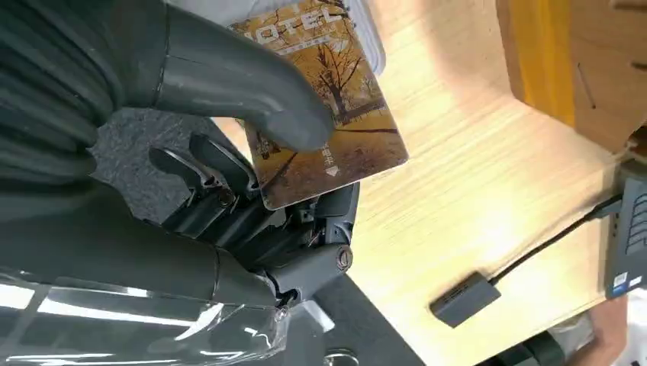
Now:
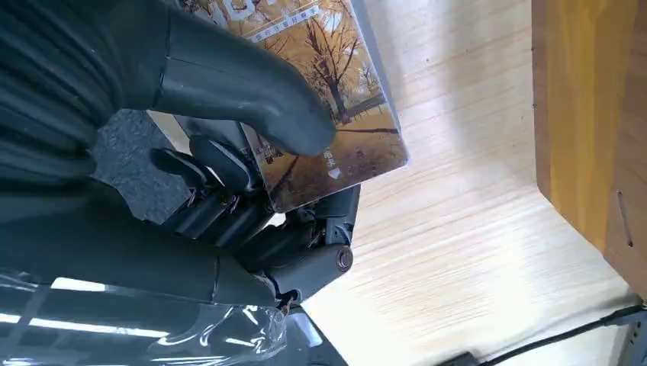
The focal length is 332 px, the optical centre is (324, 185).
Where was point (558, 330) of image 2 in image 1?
[548, 236]
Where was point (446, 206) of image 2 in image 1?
[439, 125]
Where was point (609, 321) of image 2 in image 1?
[592, 216]
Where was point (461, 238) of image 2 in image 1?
[455, 155]
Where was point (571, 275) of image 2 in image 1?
[553, 178]
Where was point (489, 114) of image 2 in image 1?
[462, 31]
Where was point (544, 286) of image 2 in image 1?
[533, 192]
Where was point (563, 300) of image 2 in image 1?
[551, 204]
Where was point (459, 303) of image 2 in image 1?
[463, 223]
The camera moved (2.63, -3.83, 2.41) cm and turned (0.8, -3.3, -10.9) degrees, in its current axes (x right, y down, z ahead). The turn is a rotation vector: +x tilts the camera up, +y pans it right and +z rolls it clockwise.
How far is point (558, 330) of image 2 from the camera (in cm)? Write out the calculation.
In image 1: (548, 236)
Lens distortion: small
Without the rotation = (548, 236) rotated by (-0.8, 3.3, 10.9) degrees = (563, 288)
Shift in y = 288 - 330 = -42 px
Pixels from centre = 288 - 185 = 103 px
Depth = (focal length · move down - pixels from centre · move ahead) / shift = (332 · (-3.83) - 103 · 2.41) / (-42) = (-1271.56 - 248.23) / (-42) = -1519.79 / (-42) = 36.2 cm
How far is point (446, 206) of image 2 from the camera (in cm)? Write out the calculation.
In image 1: (439, 125)
Lens distortion: small
Without the rotation = (439, 125) rotated by (-0.8, 3.3, 10.9) degrees = (470, 154)
Shift in y = 154 - 206 = -52 px
Pixels from centre = 154 - 185 = -31 px
Depth = (focal length · move down - pixels from centre · move ahead) / shift = (332 · (-3.83) - (-31) · 2.41) / (-52) = (-1271.56 - (-74.71)) / (-52) = -1196.85 / (-52) = 23.0 cm
